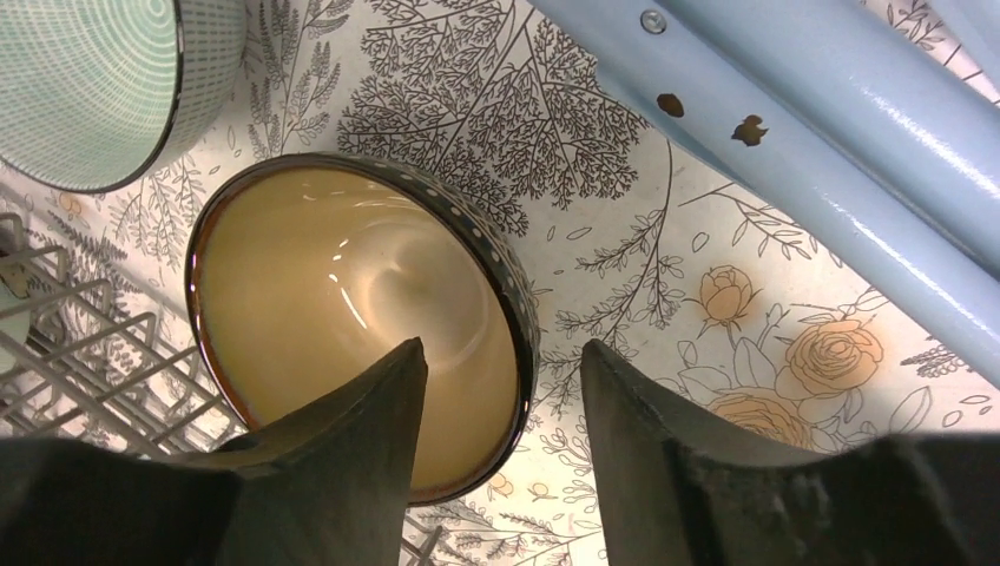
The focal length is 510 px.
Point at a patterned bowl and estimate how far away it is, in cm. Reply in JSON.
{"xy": [348, 258], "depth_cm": 18.7}
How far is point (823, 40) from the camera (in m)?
0.085
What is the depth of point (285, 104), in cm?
19.0
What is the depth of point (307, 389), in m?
0.182
